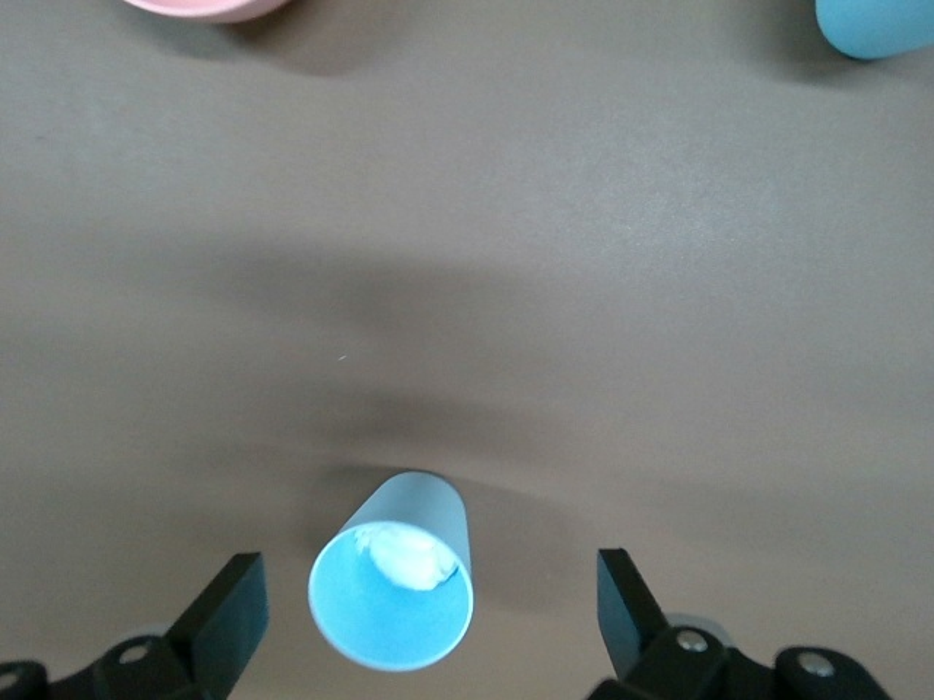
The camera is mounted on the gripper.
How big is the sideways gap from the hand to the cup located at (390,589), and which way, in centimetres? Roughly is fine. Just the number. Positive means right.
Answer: -3
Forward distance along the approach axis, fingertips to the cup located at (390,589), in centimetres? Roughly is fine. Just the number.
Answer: 13
